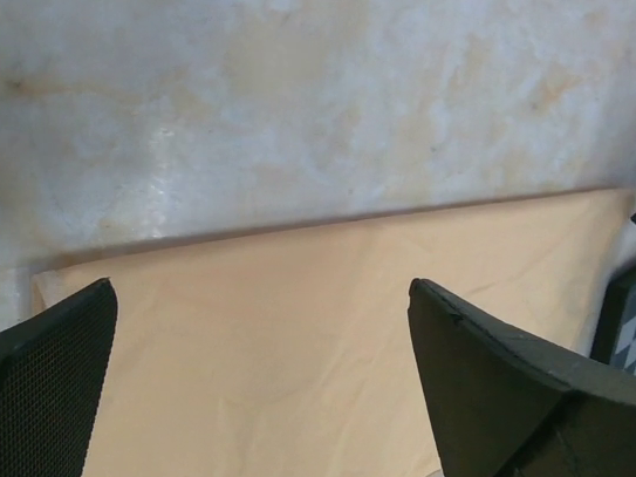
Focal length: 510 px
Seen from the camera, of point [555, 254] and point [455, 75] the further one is point [555, 254].
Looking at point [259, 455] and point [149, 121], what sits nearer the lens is point [149, 121].
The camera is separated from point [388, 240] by 29 centimetres.
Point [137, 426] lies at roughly 22 centimetres from the camera.
